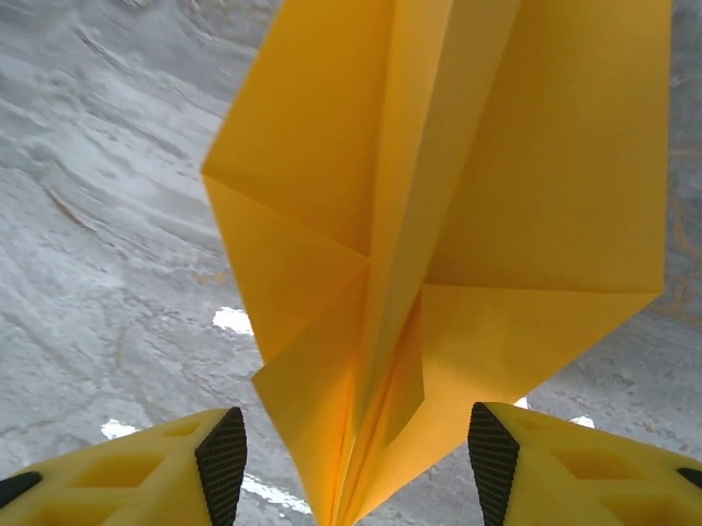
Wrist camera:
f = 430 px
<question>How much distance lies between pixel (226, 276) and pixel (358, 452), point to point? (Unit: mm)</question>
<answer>~68 mm</answer>
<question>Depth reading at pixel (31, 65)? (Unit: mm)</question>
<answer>144 mm.</answer>
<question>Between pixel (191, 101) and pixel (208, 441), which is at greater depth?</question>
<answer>Pixel (191, 101) is farther.</answer>
